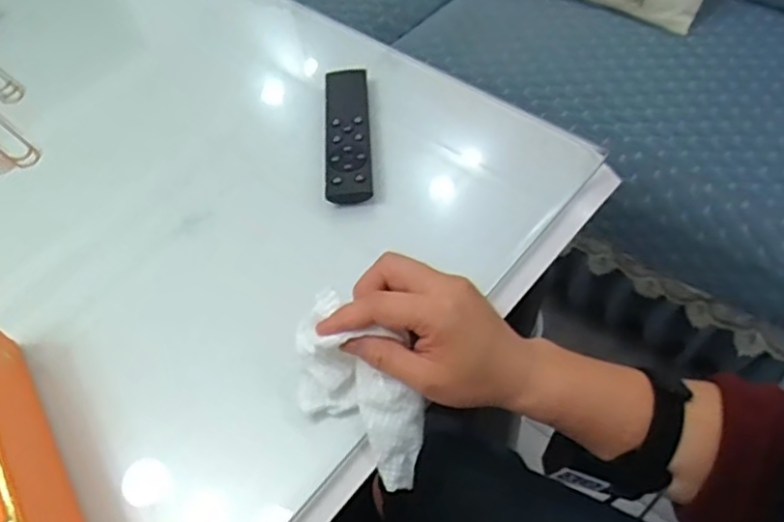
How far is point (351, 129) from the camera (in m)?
0.547
